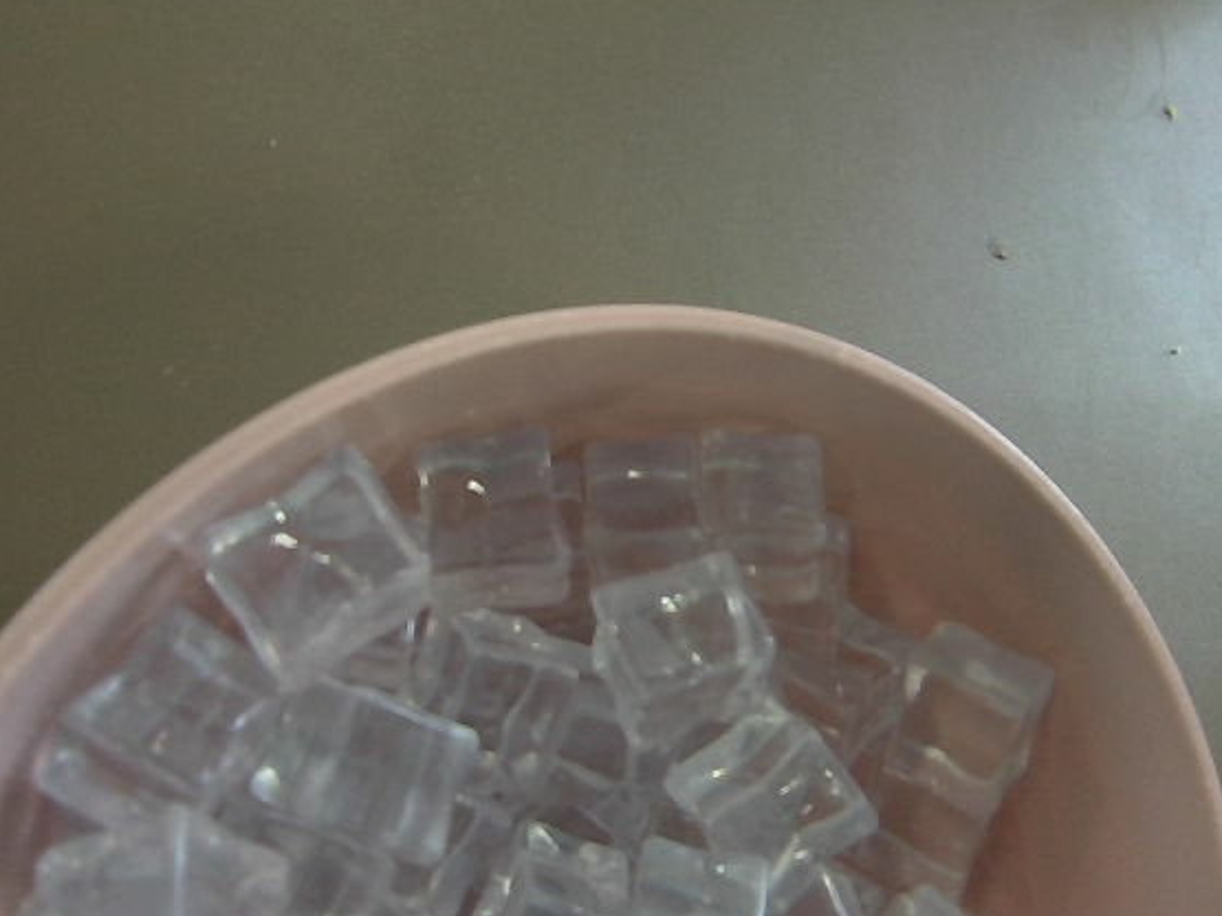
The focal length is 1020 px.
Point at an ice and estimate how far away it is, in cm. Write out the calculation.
Position in the image: (315, 569)
Endpoints: (239, 617), (399, 520)
Span in pixels = sqrt((399 - 239)**2 + (617 - 520)**2) = 187 px
Physical span ~ 2.5 cm
Distance from the camera = focal length * physical span / span in pixels = 1020 * 2.5 / 187 = 13.6 cm
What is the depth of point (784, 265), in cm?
26.9
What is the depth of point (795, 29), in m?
0.281
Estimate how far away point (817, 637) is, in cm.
18.5
